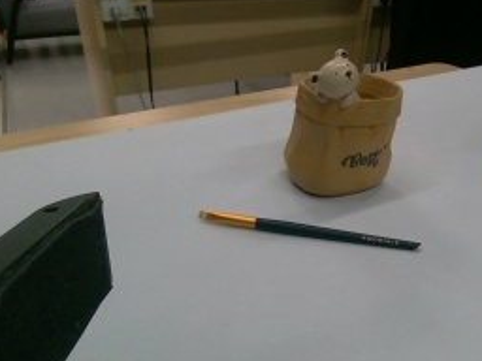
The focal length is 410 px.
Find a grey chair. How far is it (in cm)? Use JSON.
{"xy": [31, 8], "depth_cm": 316.4}
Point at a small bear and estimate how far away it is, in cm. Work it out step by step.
Position in the image: (336, 78)
Endpoints: (325, 63), (349, 104)
Apparent size = √((349 − 325)² + (104 − 63)²) = 48 px
Real size ≈ 3.1 cm
Depth = focal length × real size / apparent size = 410 × 3.1 / 48 = 26.5 cm
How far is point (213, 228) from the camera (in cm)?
28.2
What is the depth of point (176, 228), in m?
0.281
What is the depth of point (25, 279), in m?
0.064
